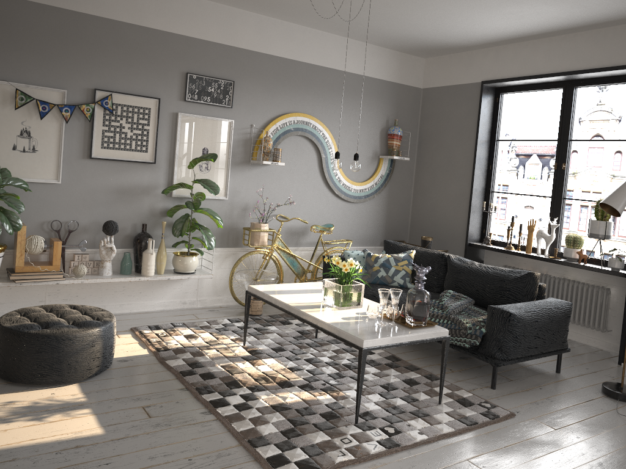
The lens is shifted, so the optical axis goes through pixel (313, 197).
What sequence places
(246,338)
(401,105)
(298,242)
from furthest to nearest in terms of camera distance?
(401,105), (298,242), (246,338)

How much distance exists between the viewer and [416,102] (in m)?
6.84

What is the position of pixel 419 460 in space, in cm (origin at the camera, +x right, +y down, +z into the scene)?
(55, 136, 279)

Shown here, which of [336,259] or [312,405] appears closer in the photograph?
[312,405]

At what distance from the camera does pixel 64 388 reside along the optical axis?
3286 mm

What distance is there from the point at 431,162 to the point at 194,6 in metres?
3.32

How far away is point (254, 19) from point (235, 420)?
3.93 meters

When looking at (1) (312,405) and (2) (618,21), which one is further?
(2) (618,21)

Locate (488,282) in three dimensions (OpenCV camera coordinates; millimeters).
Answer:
(1478, 714, 4549)

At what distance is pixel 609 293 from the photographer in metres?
5.06

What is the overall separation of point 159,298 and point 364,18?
3.39m

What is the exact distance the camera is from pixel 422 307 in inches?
136

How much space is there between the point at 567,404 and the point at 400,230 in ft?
11.1

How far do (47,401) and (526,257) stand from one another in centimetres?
448

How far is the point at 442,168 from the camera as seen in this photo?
6.54m

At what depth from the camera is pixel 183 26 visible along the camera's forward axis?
5.09m

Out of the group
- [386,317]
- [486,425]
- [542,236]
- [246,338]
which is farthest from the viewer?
[542,236]

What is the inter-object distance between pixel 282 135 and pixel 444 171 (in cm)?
208

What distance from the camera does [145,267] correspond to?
4.79 metres

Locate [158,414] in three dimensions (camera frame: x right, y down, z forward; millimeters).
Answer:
(-877, 1228, 3060)

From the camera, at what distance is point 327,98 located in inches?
239

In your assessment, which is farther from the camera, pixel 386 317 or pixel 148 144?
pixel 148 144

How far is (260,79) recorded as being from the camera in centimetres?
558
